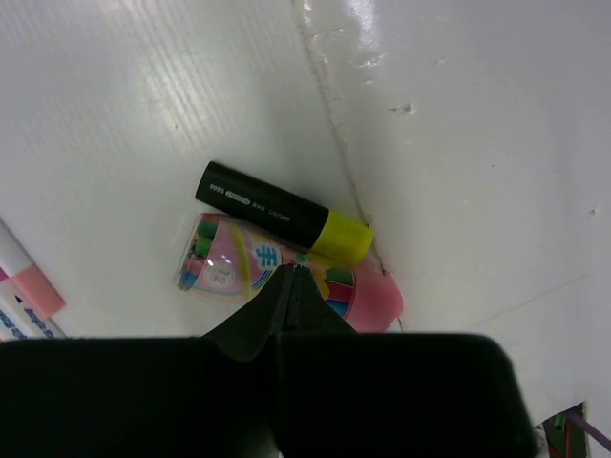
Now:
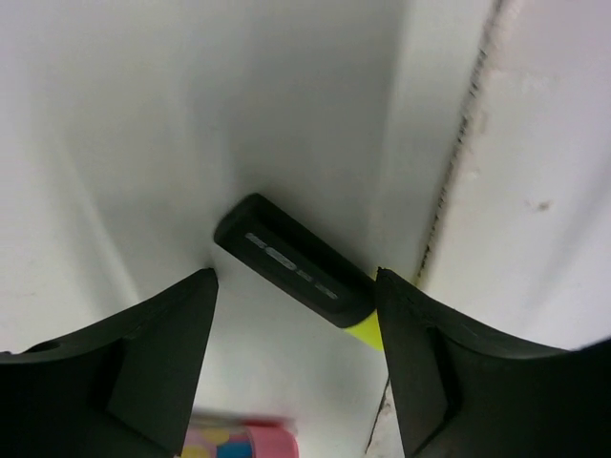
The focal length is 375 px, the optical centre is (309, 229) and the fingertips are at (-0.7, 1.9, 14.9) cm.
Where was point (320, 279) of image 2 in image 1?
[273, 207]
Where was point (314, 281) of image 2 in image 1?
[267, 210]
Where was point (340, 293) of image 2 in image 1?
[291, 214]
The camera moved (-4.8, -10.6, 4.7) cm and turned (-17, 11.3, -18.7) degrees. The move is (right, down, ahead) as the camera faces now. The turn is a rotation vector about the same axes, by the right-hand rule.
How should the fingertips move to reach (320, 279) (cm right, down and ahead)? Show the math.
Match in image 1: (273, 207)
Lens distortion: small
Without the rotation = (273, 207) rotated by (17, -11.3, 18.7) degrees = (221, 63)
Parallax in y = 63 - 279 = -216 px
Pixels from centre = 63 - 229 = -166 px
Depth = (focal length · move down - pixels from centre · move ahead) / parallax = (375 · (-10.6) - (-166) · 4.7) / (-216) = (-3975 - (-780.2)) / (-216) = -3194.8 / (-216) = 14.8 cm
Right of the camera = (x - centre x) · depth / focal length = (320 - 309) · 14.8 / 375 = 0.4 cm
Down from the camera = (y - centre y) · depth / focal length = (279 - 229) · 14.8 / 375 = 2.0 cm
Offset = (right, down, depth) - fingertips = (0.4, 2.0, 14.8) - (-0.7, 1.9, 14.9) = (1.1, 0.1, -0.1) cm
Between the fingers? yes
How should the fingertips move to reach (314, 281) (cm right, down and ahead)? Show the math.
Match in image 1: (267, 210)
Lens distortion: small
Without the rotation = (267, 210) rotated by (17, -11.3, 18.7) degrees = (213, 64)
Parallax in y = 64 - 281 = -217 px
Pixels from centre = 64 - 229 = -165 px
Depth = (focal length · move down - pixels from centre · move ahead) / parallax = (375 · (-10.6) - (-165) · 4.7) / (-217) = (-3975 - (-775.5)) / (-217) = -3199.5 / (-217) = 14.7 cm
Right of the camera = (x - centre x) · depth / focal length = (314 - 309) · 14.7 / 375 = 0.2 cm
Down from the camera = (y - centre y) · depth / focal length = (281 - 229) · 14.7 / 375 = 2.0 cm
Offset = (right, down, depth) - fingertips = (0.2, 2.0, 14.7) - (-0.7, 1.9, 14.9) = (0.9, 0.1, -0.2) cm
Between the fingers? yes
